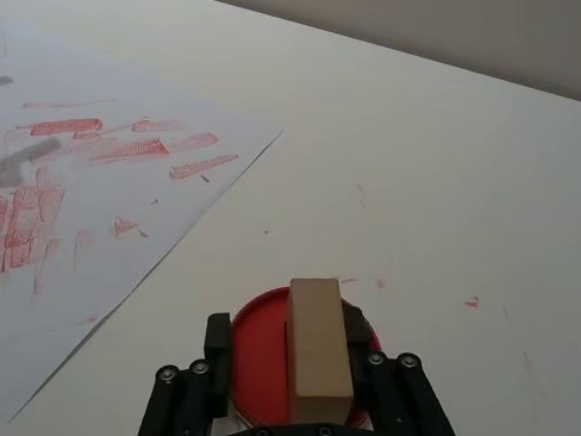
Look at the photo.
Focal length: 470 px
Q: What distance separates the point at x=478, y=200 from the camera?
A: 0.28 metres from the camera.
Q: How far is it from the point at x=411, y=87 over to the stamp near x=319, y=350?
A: 0.26 metres or so.
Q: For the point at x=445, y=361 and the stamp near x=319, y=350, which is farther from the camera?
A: That's the point at x=445, y=361.
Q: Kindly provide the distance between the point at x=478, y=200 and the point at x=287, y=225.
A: I'd say 0.12 metres.
